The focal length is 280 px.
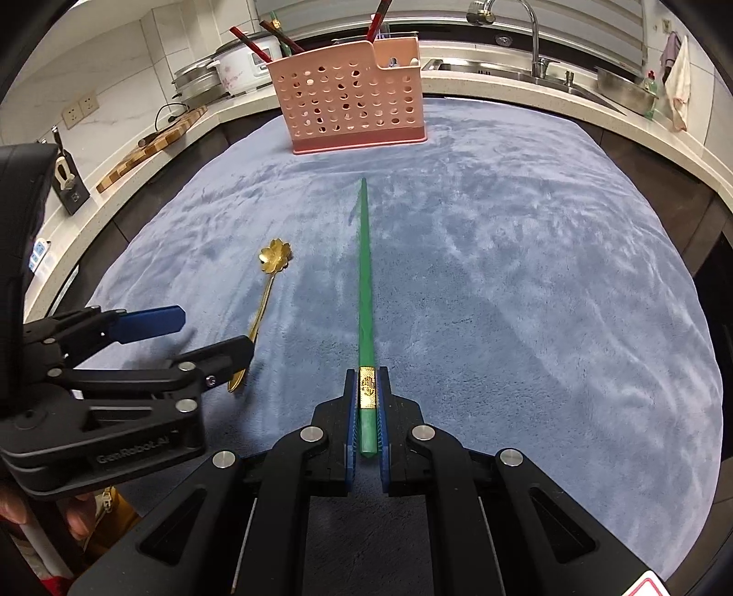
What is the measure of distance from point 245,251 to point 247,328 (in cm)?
8.1

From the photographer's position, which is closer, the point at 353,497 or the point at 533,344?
the point at 353,497

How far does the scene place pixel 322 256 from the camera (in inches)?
8.05

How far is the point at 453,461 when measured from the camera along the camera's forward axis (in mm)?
62

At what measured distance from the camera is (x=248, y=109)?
0.572 meters

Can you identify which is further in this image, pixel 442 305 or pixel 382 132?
pixel 382 132

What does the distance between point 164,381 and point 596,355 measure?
0.212 metres

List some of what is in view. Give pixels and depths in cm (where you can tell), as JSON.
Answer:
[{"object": "rice cooker", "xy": [233, 63]}, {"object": "pink perforated utensil basket", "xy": [347, 98], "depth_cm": 27.2}, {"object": "spoon", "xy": [265, 293], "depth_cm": 19.2}, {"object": "green chopstick", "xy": [365, 274], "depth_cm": 17.3}, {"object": "knife block", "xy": [68, 183]}]

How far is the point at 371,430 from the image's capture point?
103mm

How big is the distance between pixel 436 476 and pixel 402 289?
12.8 centimetres

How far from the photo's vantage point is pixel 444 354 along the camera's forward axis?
0.476ft

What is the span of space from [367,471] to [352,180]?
24.8 cm

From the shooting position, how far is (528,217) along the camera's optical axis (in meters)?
0.197

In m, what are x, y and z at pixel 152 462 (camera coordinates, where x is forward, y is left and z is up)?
(0.064, 0.073, -0.052)

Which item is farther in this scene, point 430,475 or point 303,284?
point 303,284

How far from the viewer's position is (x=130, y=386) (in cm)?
7.3

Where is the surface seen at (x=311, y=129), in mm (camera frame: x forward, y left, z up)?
(316, 74, 234)

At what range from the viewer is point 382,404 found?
3.69 inches
